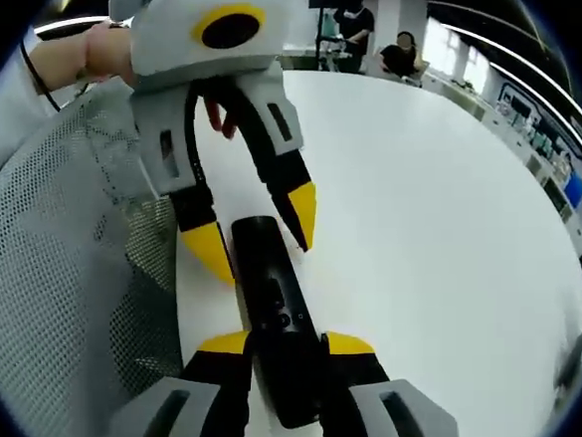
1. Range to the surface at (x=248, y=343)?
roughly 9.0 cm
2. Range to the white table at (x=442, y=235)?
roughly 18.2 cm
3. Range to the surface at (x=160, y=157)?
roughly 9.5 cm
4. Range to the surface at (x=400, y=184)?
roughly 22.8 cm
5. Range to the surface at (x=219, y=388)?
roughly 4.9 cm
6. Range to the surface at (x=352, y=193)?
roughly 21.3 cm
